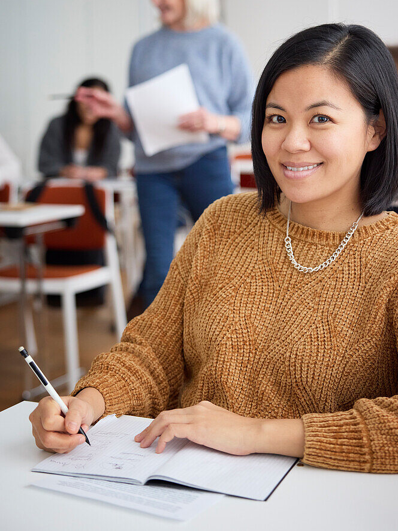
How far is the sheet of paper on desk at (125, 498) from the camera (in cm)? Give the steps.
Endpoints: (33, 478), (207, 508)
Physical span: about 19.8 cm
Span in the image = sqrt((207 - 33)^2 + (508 - 478)^2) = 177 px
Focal length: about 690 px
Distance from the camera = focal length * physical span / span in the image = 690 * 19.8 / 177 = 77.2 cm
